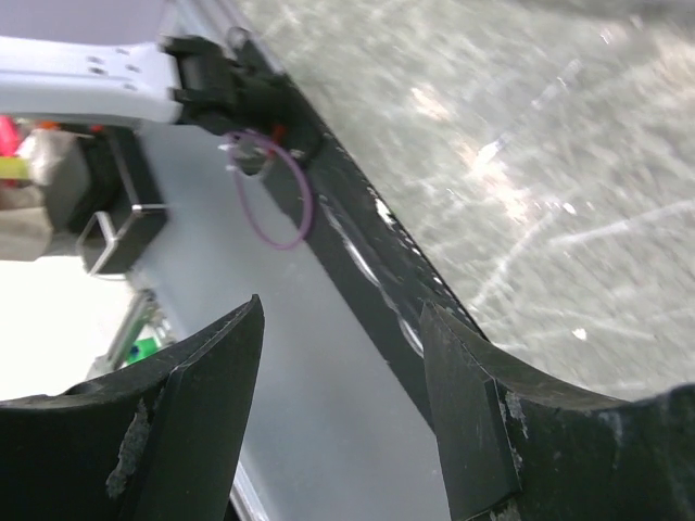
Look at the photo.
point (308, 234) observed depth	54cm
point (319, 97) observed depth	51cm
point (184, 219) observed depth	71cm
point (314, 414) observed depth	57cm
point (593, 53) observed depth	33cm
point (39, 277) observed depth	121cm
